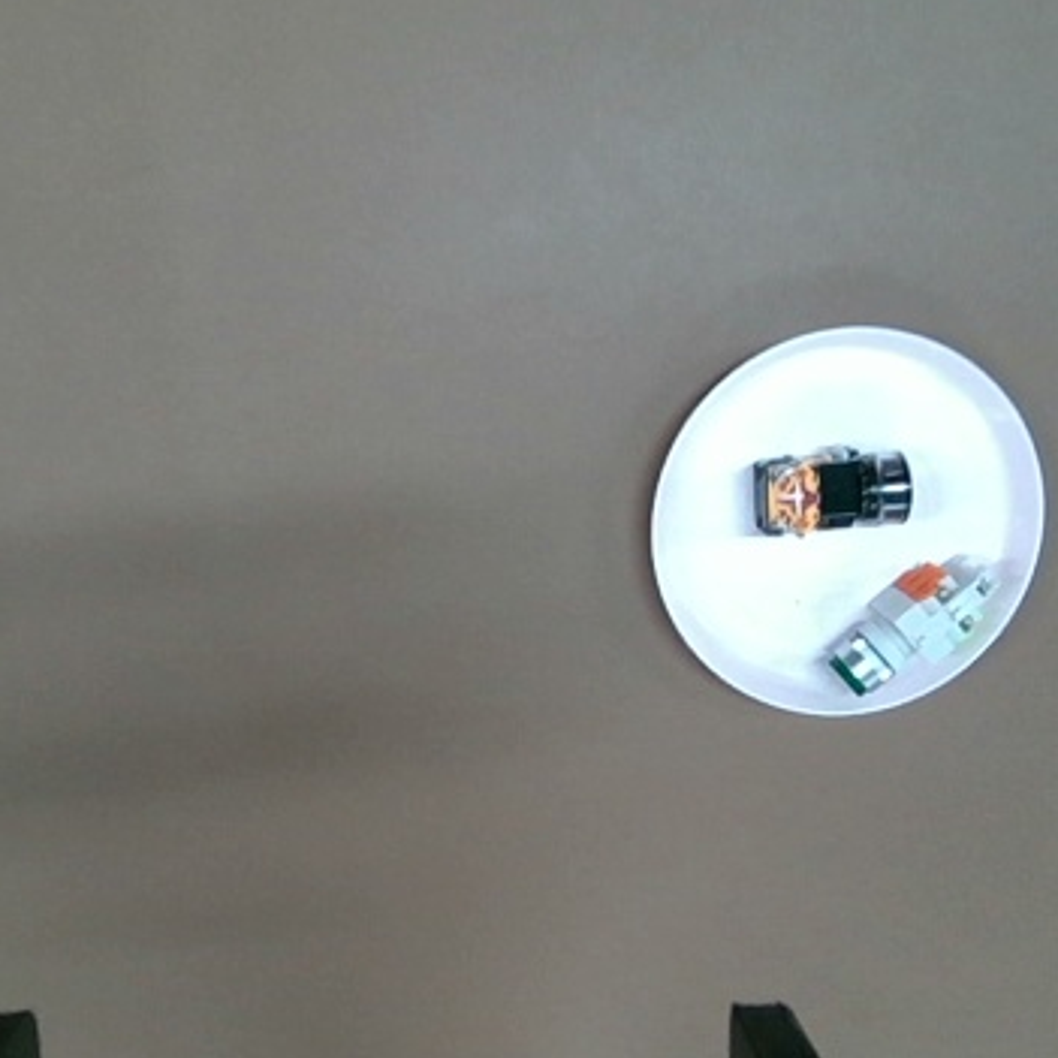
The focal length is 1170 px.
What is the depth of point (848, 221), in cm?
53.3
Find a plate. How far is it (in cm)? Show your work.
Position in the image: (761, 601)
Edges: (652, 522), (1044, 522)
Size in pixels = 1044 - 652 = 392 px
True size ≈ 18.6 cm
Distance = focal length * true size / size in pixels = 1170 * 18.6 / 392 = 55.5 cm
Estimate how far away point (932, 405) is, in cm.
54.6
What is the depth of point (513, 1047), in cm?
62.5
